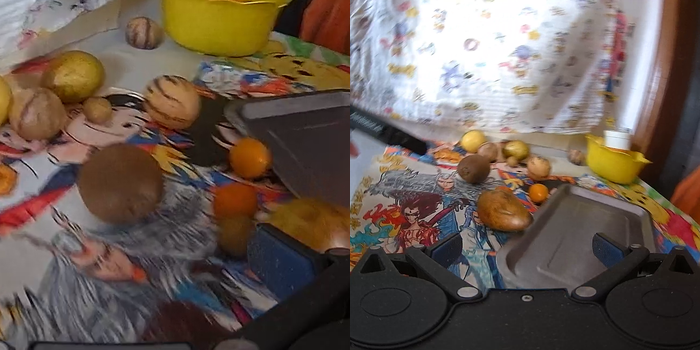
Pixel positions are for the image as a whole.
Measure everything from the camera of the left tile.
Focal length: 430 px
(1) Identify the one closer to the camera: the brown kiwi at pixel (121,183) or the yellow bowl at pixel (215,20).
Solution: the brown kiwi
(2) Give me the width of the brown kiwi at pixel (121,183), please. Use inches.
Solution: 2.2 in
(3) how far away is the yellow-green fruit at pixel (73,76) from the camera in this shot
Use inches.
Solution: 16.6 in
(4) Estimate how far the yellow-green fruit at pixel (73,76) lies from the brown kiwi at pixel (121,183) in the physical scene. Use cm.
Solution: 18.2 cm
